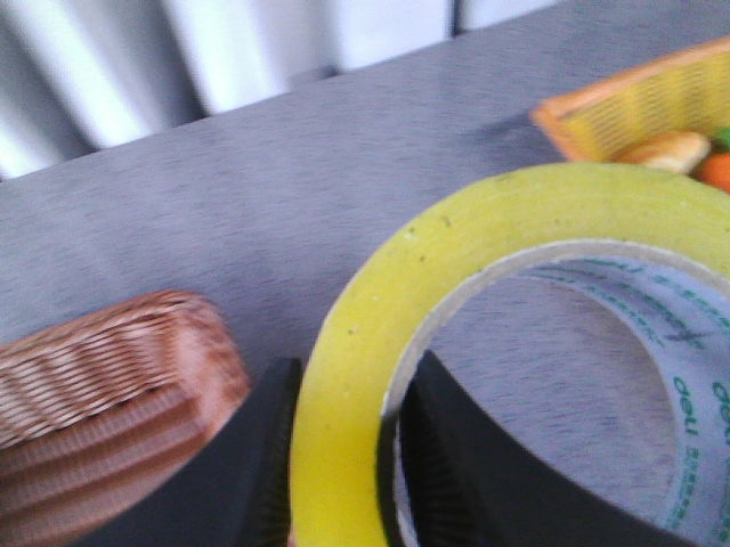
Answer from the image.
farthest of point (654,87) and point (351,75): point (351,75)
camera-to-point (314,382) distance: 3.7 inches
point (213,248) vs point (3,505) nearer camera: point (3,505)
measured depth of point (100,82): 17.5 inches
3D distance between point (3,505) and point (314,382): 13.3 inches
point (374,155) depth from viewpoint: 19.2 inches
